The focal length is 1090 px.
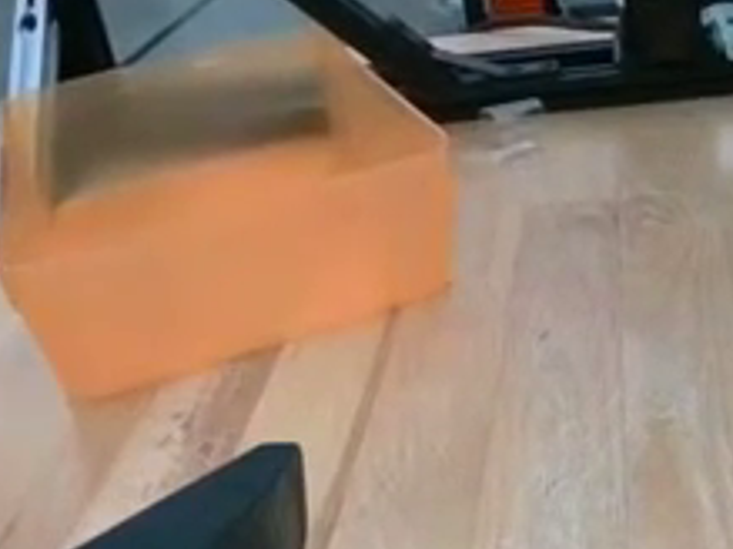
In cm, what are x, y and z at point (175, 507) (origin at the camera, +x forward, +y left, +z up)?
(9.1, 1.5, -1.9)

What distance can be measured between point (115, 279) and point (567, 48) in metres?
0.366

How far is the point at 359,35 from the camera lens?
63.8 centimetres

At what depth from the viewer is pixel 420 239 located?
1.484ft

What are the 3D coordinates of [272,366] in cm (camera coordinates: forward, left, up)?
(44.5, 3.6, -3.7)

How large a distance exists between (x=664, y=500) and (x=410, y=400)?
112 mm

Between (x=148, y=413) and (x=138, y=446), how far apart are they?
0.073 feet

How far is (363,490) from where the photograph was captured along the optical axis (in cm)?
36.2

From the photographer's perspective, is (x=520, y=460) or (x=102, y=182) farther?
(x=102, y=182)

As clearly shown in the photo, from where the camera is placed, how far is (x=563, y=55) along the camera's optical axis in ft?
2.211

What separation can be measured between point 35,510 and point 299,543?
31.1 centimetres

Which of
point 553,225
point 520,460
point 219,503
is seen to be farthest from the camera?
point 553,225

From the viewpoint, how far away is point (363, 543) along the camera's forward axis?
338 millimetres

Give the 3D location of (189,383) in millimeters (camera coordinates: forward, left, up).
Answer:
(447, 70, -44)

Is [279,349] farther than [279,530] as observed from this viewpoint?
Yes

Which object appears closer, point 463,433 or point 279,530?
point 279,530

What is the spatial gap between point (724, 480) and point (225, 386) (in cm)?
20.1

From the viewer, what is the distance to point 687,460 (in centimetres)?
34.0

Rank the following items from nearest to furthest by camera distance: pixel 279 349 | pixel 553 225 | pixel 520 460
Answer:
pixel 520 460, pixel 279 349, pixel 553 225

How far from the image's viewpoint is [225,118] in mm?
644

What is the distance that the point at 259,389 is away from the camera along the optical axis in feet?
1.413

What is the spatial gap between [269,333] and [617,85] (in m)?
0.286

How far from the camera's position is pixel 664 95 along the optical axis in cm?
62.4
